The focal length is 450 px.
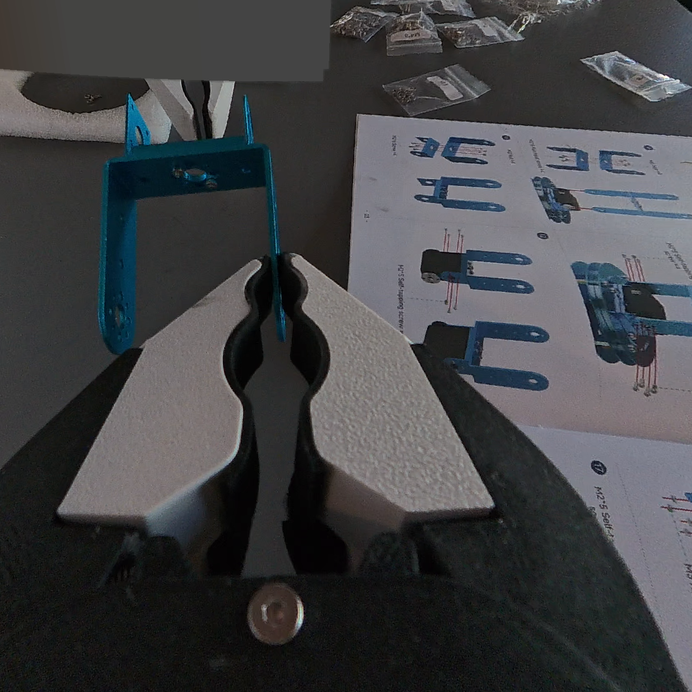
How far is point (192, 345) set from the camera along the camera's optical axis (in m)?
0.093

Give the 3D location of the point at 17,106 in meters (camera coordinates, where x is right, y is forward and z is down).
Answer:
(-0.208, 0.243, -0.152)

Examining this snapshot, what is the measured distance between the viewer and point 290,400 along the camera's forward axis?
7.31 inches

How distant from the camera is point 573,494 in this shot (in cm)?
7.5

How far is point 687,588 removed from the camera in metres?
0.170

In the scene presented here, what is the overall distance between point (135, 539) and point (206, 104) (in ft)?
0.793

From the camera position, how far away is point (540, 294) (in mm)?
212

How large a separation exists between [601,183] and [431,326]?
15.4 cm

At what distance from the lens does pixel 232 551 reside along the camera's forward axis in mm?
156

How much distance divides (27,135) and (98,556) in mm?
293

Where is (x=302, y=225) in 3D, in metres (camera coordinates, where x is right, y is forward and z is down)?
(-0.025, 0.234, -0.066)

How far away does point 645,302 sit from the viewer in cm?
21.4

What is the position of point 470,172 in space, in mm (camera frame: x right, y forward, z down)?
(70, 267, -104)

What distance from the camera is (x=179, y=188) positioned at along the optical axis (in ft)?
0.496

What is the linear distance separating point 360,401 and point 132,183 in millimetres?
118

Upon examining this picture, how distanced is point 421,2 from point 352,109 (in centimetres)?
16.4

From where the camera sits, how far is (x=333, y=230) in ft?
0.770

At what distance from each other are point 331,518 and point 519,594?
2.8cm
